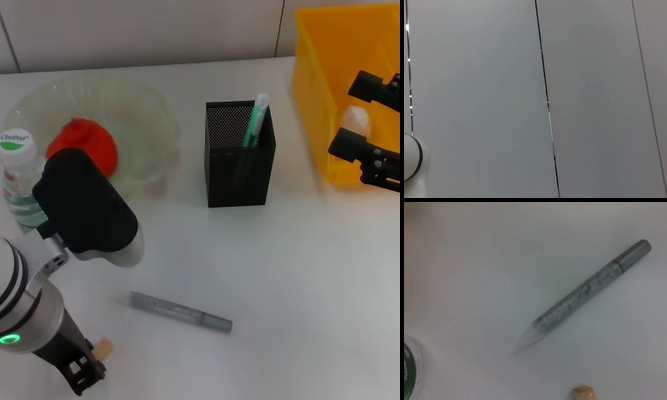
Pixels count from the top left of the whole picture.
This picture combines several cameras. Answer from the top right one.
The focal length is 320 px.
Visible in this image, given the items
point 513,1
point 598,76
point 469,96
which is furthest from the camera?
point 513,1

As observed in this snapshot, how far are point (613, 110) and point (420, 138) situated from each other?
50.2cm

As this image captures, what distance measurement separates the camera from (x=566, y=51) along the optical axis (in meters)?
0.95

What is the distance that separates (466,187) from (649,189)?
1.553 feet

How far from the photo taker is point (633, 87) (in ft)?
2.39

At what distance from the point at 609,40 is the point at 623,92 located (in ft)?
0.45

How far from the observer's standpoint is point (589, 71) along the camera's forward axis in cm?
85.9

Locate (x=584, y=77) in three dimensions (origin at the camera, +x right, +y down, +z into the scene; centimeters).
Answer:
(13.4, -5.9, 88.0)

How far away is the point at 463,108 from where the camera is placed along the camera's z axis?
0.92m

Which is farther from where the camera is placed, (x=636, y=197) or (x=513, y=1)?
(x=513, y=1)

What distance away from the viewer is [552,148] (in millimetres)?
1010

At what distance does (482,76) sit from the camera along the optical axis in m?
0.96

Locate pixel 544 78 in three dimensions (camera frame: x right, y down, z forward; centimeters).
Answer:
(2.8, -6.7, 104.8)

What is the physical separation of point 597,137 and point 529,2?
1.722ft

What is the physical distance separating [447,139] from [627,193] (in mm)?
484

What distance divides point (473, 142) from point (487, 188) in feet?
0.43

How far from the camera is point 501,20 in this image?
40.51 inches

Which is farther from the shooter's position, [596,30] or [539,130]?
[539,130]

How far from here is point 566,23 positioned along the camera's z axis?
3.119 feet

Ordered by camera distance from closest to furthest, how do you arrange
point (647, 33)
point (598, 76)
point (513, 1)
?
point (647, 33), point (598, 76), point (513, 1)

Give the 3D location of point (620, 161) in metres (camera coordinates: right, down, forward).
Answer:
(0.203, 0.150, 0.762)

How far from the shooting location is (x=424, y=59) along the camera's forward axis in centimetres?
90.4

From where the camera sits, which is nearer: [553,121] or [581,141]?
[581,141]
